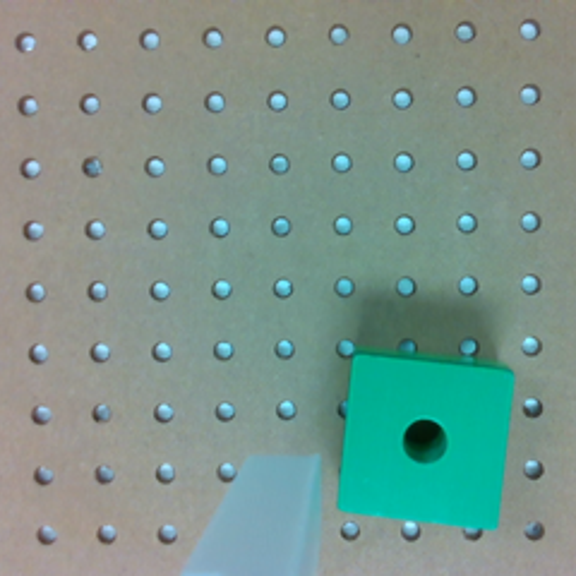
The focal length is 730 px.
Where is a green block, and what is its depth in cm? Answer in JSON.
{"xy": [428, 418], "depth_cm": 27.1}
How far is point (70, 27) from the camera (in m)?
0.30
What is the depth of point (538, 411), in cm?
30.2
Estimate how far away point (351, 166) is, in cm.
29.7
